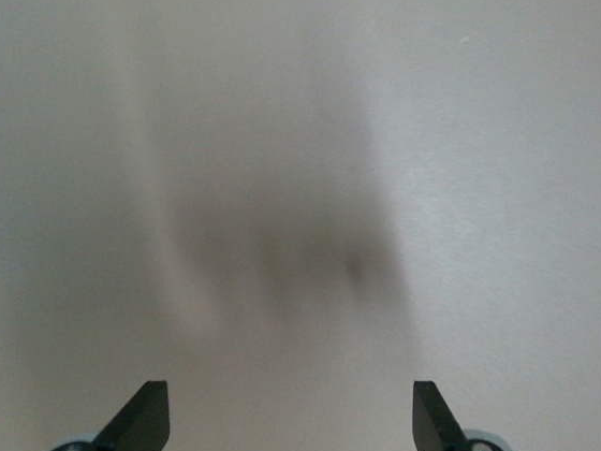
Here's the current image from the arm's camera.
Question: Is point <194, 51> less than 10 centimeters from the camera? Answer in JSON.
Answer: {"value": false}

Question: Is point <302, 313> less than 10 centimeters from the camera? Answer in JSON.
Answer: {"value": false}

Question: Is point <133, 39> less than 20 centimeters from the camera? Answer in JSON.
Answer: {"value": false}

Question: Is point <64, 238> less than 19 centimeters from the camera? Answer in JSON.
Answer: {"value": false}

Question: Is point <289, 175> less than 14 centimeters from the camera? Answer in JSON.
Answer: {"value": false}

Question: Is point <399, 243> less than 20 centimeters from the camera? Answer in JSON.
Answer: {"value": false}

